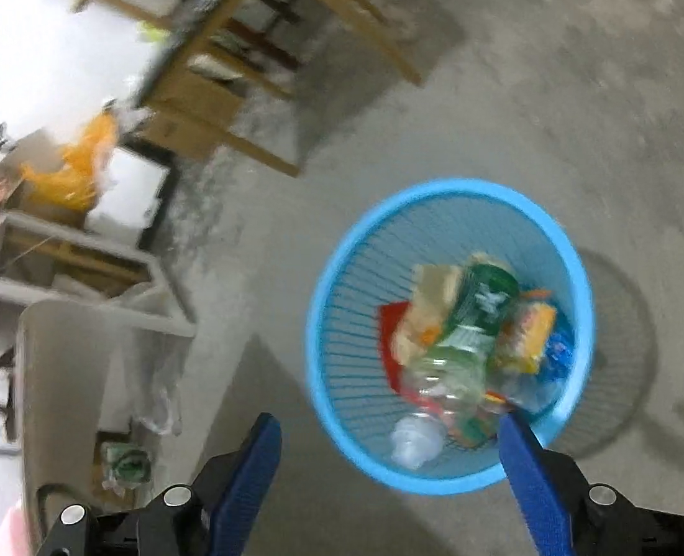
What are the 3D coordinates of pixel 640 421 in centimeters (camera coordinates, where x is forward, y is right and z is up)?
(30.7, 32.9, -15.2)

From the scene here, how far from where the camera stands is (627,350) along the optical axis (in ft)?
1.120

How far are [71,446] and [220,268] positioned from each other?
58.7 centimetres

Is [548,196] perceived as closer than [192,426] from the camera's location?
Yes

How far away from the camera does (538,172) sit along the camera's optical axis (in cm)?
47.9

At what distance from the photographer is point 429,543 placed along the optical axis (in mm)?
429

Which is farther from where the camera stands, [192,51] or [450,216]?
[192,51]

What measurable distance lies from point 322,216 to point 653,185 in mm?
586

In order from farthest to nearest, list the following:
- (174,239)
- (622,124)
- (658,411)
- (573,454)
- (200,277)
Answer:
(174,239)
(200,277)
(622,124)
(573,454)
(658,411)

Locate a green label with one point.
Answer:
(473,320)

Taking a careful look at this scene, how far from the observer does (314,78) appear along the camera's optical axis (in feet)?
3.174

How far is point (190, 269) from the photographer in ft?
3.715

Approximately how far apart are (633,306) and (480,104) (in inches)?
16.32

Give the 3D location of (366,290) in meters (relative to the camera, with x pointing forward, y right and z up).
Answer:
(0.421, 0.027, -0.013)

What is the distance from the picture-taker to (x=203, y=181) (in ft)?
4.139

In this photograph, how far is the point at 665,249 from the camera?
33.6 cm

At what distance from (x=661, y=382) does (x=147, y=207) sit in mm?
1665

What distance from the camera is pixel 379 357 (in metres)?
0.414
